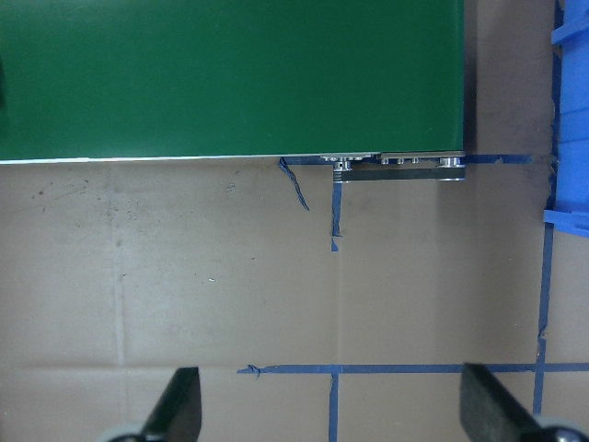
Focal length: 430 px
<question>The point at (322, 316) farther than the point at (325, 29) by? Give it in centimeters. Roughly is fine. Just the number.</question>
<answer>10</answer>
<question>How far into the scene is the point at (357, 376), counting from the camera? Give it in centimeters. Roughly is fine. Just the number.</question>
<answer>49</answer>
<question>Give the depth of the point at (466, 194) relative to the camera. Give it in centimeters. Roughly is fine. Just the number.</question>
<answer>47</answer>
